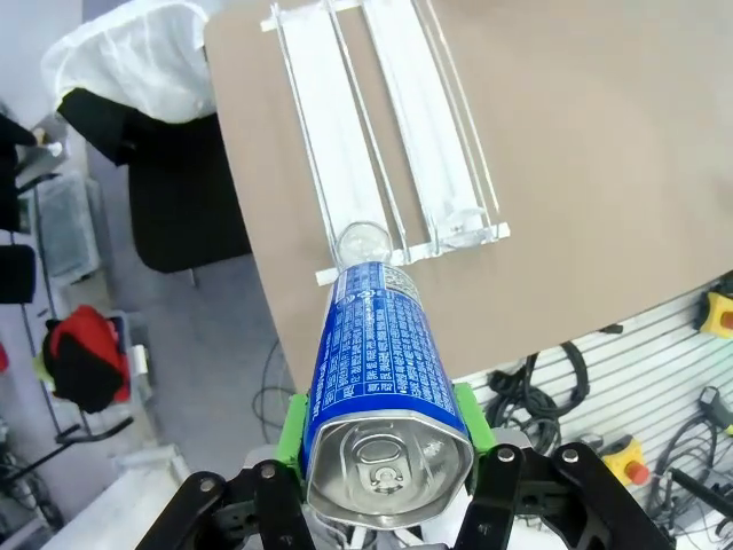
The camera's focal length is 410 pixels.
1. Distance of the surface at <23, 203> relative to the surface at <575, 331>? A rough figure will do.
1.89 meters
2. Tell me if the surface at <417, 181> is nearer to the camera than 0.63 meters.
Yes
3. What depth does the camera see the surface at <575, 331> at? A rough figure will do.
0.52 meters
